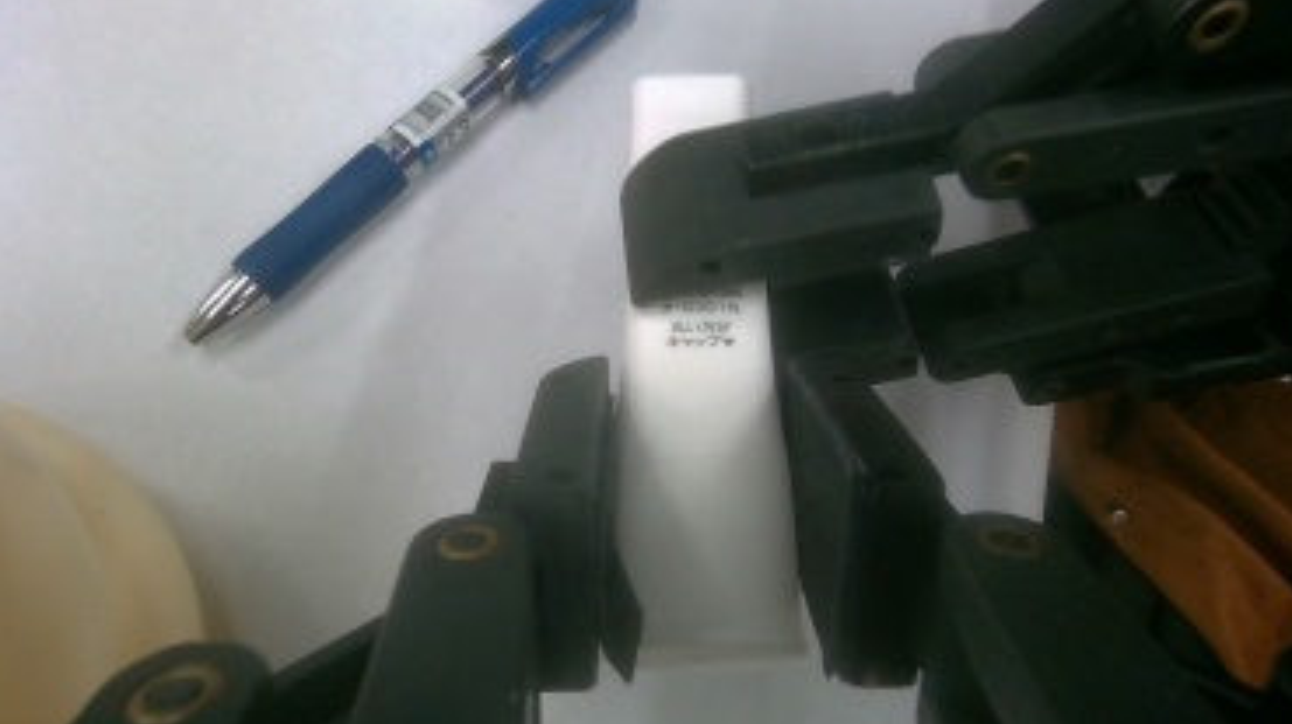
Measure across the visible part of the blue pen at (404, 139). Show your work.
Actual span ≈ 1.2 cm
Endpoints: (392, 124), (428, 167)
Span in pixels = √((428 - 392)² + (167 - 124)²) = 56 px
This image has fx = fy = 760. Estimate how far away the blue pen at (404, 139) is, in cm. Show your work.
Distance = focal length · actual span / span in pixels = 760 · 1.2 / 56 = 16.3 cm
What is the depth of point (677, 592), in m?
0.09
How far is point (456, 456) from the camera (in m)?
0.15
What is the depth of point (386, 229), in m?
0.17
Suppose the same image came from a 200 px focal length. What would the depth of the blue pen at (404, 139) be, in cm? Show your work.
Distance = focal length · actual span / span in pixels = 200 · 1.2 / 56 = 4.3 cm
